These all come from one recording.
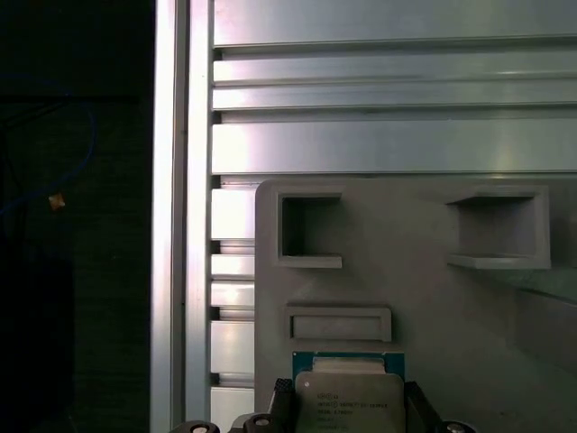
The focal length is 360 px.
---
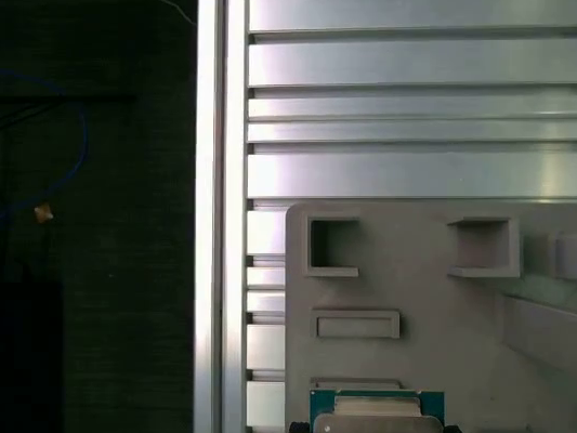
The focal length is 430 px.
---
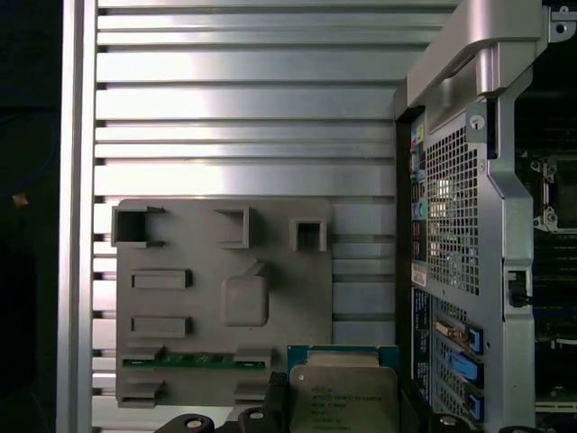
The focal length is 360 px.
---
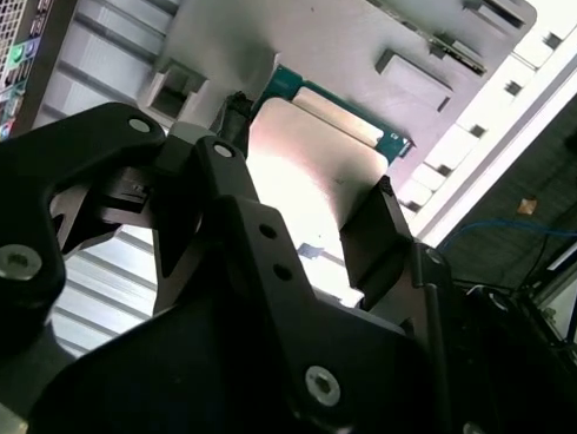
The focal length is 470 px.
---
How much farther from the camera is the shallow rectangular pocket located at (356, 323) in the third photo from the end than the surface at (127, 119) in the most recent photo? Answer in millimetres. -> 169 mm.
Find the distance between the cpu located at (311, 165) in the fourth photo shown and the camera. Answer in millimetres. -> ~147 mm.
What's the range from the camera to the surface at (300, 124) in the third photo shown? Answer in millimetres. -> ~364 mm.
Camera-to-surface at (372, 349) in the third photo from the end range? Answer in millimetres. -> ~280 mm.
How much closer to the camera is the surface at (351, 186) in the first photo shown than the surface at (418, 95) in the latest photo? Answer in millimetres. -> 131 mm.
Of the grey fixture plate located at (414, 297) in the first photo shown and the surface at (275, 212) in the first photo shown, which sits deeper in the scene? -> The grey fixture plate located at (414, 297) in the first photo shown.
